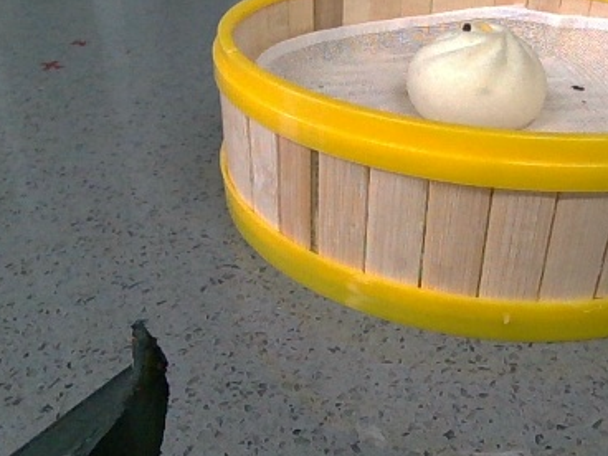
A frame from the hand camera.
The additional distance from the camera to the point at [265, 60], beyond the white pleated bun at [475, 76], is 4 cm.
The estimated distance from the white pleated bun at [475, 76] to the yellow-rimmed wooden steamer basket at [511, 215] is 10 cm.
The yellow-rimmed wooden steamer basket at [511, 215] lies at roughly 17 cm from the camera.
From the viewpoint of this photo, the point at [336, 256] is 20 cm away.
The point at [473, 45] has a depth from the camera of 25 cm.
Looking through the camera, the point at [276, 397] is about 18 cm away.
